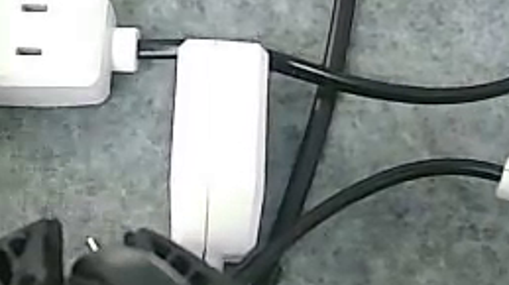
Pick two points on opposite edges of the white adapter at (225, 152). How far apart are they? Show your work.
Physical span: about 2.1 cm
Endpoints: (172, 150), (266, 155)
Span in pixels = sqrt((266 - 172)^2 + (155 - 150)^2) = 94 px
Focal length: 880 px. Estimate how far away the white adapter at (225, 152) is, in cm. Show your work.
Depth = focal length * physical span / span in pixels = 880 * 2.1 / 94 = 19.7 cm
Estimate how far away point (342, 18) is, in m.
0.231
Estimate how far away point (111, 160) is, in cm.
23.0
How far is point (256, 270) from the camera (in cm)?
20.3
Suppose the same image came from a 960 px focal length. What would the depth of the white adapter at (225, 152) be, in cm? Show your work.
Depth = focal length * physical span / span in pixels = 960 * 2.1 / 94 = 21.4 cm
